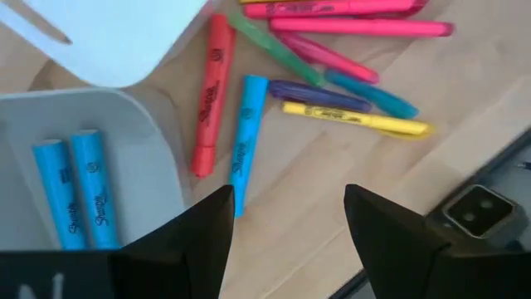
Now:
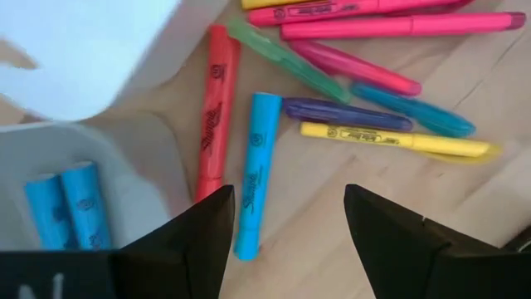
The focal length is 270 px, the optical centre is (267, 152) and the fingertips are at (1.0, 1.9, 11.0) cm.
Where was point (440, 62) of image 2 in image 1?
[394, 58]
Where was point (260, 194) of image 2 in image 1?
[248, 161]
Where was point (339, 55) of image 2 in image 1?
[317, 47]
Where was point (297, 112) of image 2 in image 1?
[281, 93]
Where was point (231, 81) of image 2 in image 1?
[228, 64]
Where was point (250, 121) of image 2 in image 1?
[242, 98]
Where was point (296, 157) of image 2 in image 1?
[278, 131]
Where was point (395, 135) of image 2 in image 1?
[357, 115]
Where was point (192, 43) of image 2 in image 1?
[196, 29]
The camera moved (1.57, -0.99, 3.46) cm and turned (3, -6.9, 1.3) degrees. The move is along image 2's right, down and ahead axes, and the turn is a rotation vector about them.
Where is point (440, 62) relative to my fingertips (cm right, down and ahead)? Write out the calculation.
Same point in image 1: (394, 58)
Lens distortion: small
Corrected for the turn = (394, 58) rotated by (-3, 6.9, -1.3) degrees = (431, 65)
Disparity in x = 431 - 440 = -9 px, too small to triangulate
Depth by eye ≈ 17.3 cm
Right of the camera = (x - centre x) · depth / focal length = (440 - 267) · 17.3 / 270 = 11.1 cm
Down from the camera = (y - centre y) · depth / focal length = (62 - 152) · 17.3 / 270 = -5.8 cm
From the fingertips = (right, down, depth) - fingertips = (11.1, -5.8, 17.3) - (1.0, 1.9, 11.0) = (10.1, -7.7, 6.3) cm
Between the fingers? no
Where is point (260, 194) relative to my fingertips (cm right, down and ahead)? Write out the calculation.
Same point in image 1: (248, 161)
Lens distortion: small
Corrected for the turn = (248, 161) rotated by (-3, 6.9, -1.3) degrees = (281, 175)
Disparity in x = 281 - 260 = 21 px
Pixels from centre = 281 - 267 = 14 px
Depth = (focal length · move right - pixels from centre · move ahead) / disparity = (270 · 1.57 - 14 · 3.46) / 21 = (423.9 - 48.44) / 21 = 375.46 / 21 = 17.9 cm
Right of the camera = (x - centre x) · depth / focal length = (260 - 267) · 17.9 / 270 = -0.5 cm
Down from the camera = (y - centre y) · depth / focal length = (194 - 152) · 17.9 / 270 = 2.8 cm
From the fingertips = (right, down, depth) - fingertips = (-0.5, 2.8, 17.9) - (1.0, 1.9, 11.0) = (-1.5, 0.9, 6.9) cm
Between the fingers? no
